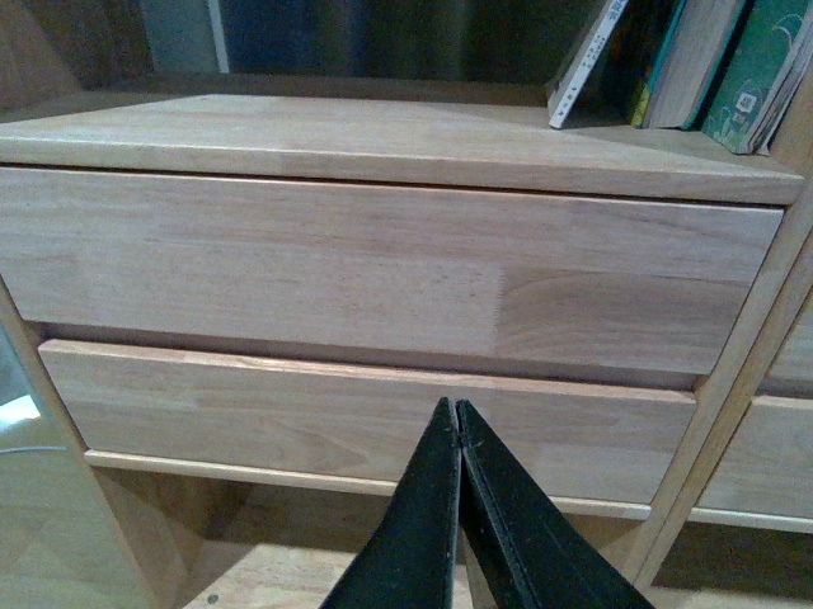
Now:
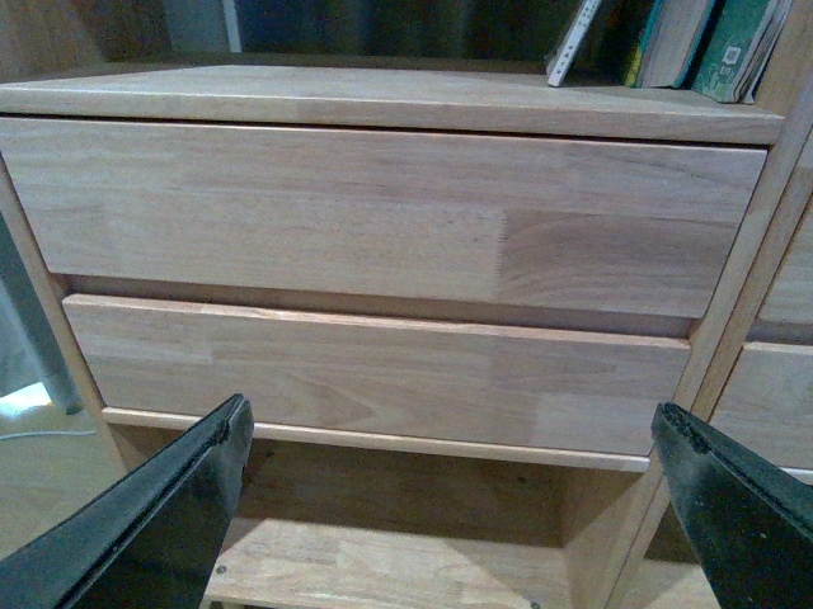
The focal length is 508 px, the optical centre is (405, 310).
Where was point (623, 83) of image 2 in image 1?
[628, 122]
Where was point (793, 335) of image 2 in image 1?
[804, 390]
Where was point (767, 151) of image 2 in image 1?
[784, 211]
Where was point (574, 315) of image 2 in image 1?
[575, 368]
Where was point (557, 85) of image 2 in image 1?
[559, 127]
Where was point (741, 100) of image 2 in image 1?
[756, 151]
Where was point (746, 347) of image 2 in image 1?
[754, 401]
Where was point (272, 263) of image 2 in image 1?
[257, 315]
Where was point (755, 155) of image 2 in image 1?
[770, 215]
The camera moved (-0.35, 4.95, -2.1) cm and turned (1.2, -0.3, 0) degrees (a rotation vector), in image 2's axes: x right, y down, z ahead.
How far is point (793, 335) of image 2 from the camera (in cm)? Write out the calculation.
Same point in image 1: (804, 390)
Lens distortion: small
With the camera's turn undone = (804, 390) rotated by (-1.2, 0.3, 0) degrees = (810, 401)
Parallax in y = 401 − 335 = 66 px
Pixels from centre = 401 − 310 = 91 px
Depth = (focal length × move down − pixels from centre × move ahead) / parallax = (508 × 4.95 − 91 × (-2.1)) / 66 = (2514.6 − (-191.1)) / 66 = 2705.7 / 66 = 41.0 cm
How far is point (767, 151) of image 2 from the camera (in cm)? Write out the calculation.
Same point in image 1: (784, 211)
Lens distortion: small
With the camera's turn undone = (784, 211) rotated by (-1.2, 0.3, 0) degrees = (787, 222)
Parallax in y = 222 − 151 = 71 px
Pixels from centre = 222 − 310 = -88 px
Depth = (focal length × move down − pixels from centre × move ahead) / parallax = (508 × 4.95 − (-88) × (-2.1)) / 71 = (2514.6 − 184.8) / 71 = 2329.8 / 71 = 32.8 cm
